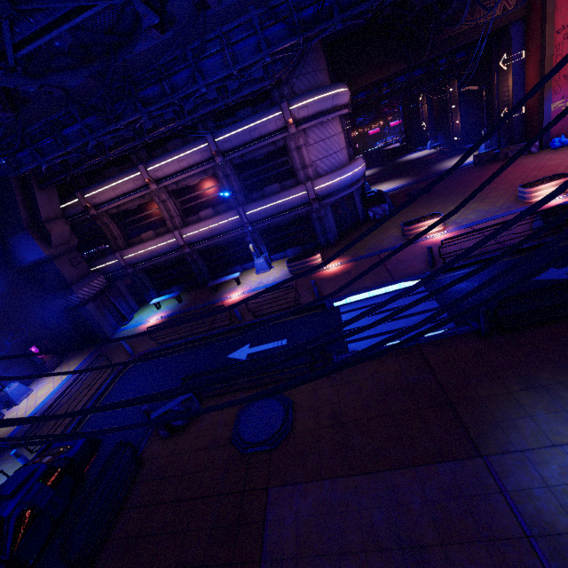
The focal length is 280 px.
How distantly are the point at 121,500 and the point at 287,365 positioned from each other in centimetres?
648

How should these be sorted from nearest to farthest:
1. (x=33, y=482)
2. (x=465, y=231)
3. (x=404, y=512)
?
1. (x=404, y=512)
2. (x=33, y=482)
3. (x=465, y=231)

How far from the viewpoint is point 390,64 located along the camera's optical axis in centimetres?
2214

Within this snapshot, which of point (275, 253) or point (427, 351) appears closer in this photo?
point (427, 351)

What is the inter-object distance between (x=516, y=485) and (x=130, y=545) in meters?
8.93

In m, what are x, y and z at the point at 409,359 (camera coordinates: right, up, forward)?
(4.02, -2.43, 9.10)

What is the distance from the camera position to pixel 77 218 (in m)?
20.4

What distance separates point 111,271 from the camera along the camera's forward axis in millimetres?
22016

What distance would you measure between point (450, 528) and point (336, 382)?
4429mm

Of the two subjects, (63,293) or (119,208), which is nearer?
(63,293)

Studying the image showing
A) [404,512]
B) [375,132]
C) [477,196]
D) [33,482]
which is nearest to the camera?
[404,512]

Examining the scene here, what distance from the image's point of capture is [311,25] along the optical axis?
8906mm

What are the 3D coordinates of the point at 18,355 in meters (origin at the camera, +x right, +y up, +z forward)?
(-2.51, -0.67, 2.68)

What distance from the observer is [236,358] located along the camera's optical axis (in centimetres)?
1283

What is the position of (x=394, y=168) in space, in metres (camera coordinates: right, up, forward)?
(14.33, 15.03, 36.84)

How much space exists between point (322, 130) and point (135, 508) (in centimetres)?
2003

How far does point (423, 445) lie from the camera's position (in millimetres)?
6742

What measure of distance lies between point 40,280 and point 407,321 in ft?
74.1

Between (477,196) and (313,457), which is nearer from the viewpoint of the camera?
(313,457)

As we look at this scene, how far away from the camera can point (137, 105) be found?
1058cm

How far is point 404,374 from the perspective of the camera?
867 cm

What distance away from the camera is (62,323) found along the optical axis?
19.5 metres

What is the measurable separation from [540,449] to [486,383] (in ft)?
5.93
